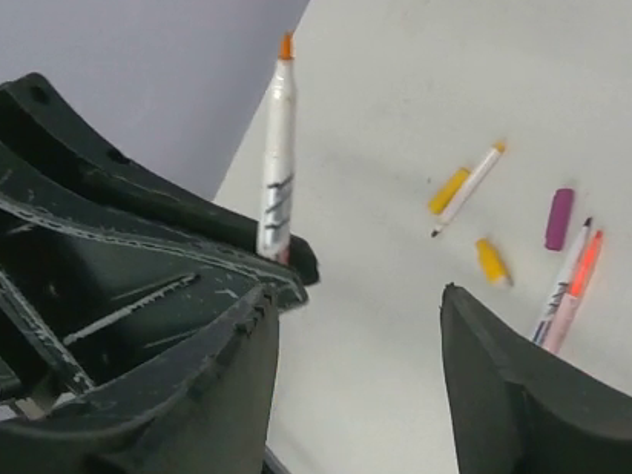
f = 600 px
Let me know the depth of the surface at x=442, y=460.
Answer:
16.0 in
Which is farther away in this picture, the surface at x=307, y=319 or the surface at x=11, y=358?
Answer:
The surface at x=307, y=319
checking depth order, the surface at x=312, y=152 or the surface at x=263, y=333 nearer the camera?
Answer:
The surface at x=263, y=333
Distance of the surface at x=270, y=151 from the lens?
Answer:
7.1 in
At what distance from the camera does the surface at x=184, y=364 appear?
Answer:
3.8 in
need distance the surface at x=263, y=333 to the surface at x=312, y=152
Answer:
19.3 in
